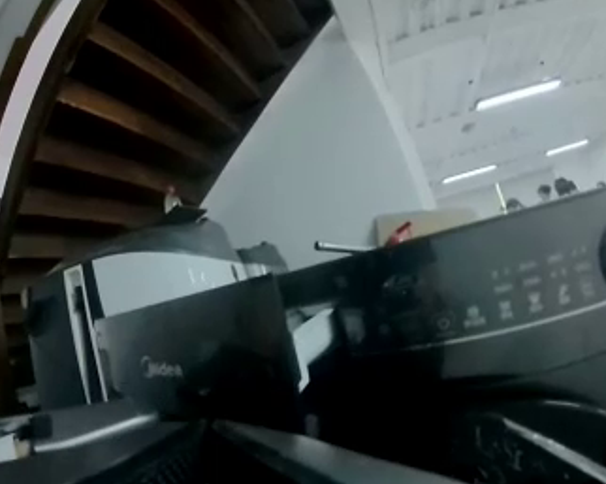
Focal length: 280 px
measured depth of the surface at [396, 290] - 0.258 m.
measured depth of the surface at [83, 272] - 0.543 m.
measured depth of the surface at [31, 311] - 0.538 m.
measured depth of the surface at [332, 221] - 1.815 m.
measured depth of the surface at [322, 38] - 1.895 m.
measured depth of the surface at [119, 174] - 1.286 m.
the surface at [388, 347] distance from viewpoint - 0.253 m.
